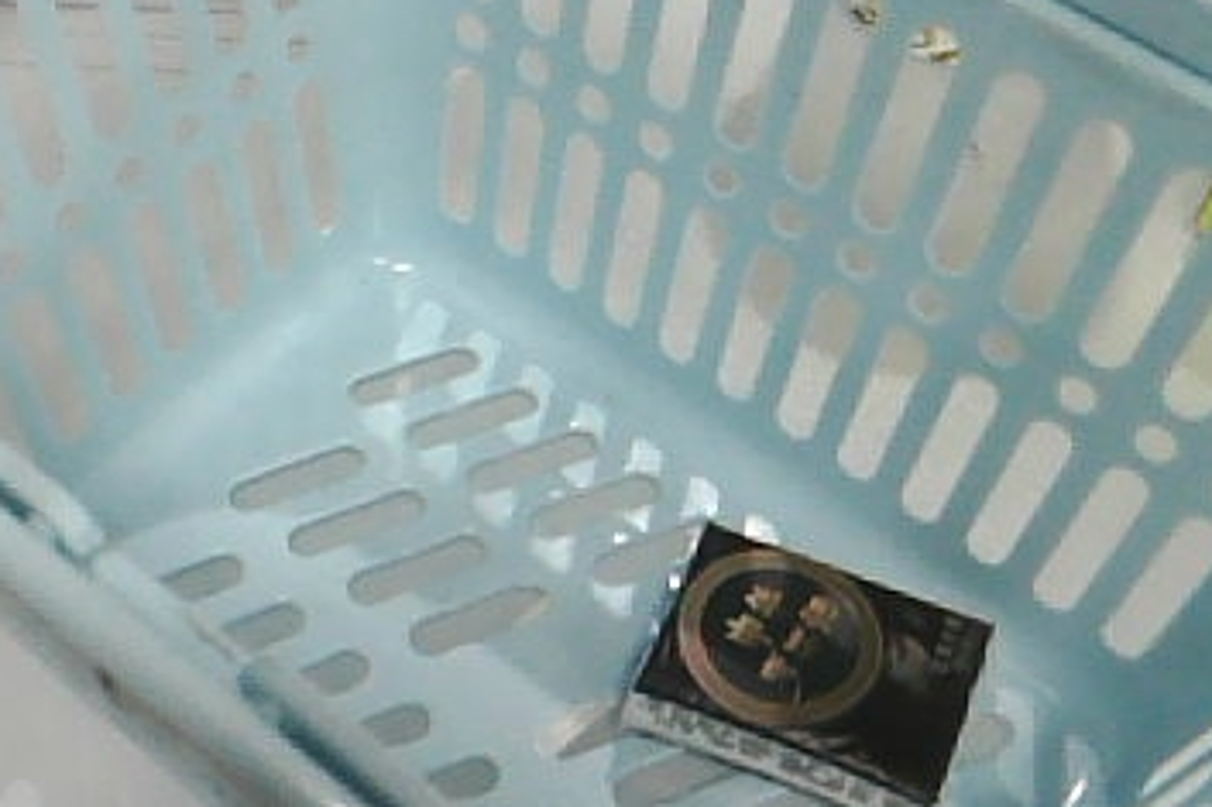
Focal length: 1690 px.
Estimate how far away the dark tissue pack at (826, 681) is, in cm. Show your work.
Actual span ~ 7.1 cm
Opposite edges: (665, 622), (958, 730)
Span in pixels = sqrt((958 - 665)**2 + (730 - 622)**2) = 312 px
Distance = focal length * actual span / span in pixels = 1690 * 7.1 / 312 = 38.5 cm
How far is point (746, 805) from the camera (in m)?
0.41
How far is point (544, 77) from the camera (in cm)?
41.4
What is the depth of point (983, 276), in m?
0.36
